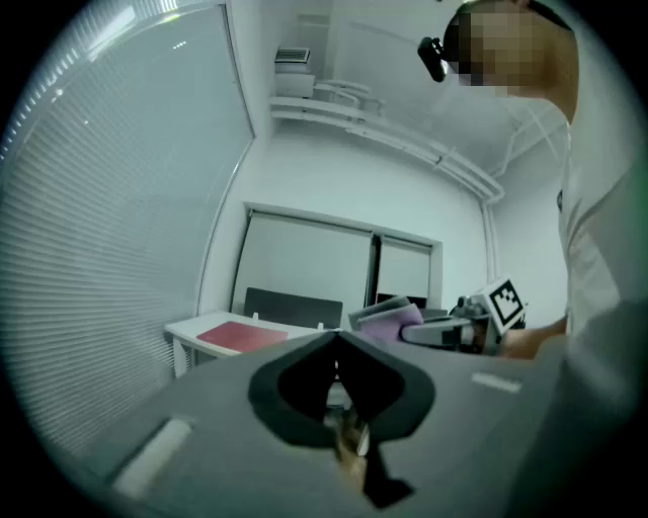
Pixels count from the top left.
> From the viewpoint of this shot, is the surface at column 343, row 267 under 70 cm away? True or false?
false
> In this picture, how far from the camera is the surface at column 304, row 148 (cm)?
161.2
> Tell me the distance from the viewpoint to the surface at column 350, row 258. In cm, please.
160.8
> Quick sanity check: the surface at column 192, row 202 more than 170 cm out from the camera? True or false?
false
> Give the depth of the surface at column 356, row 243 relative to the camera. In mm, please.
1644
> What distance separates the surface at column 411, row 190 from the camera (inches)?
66.6
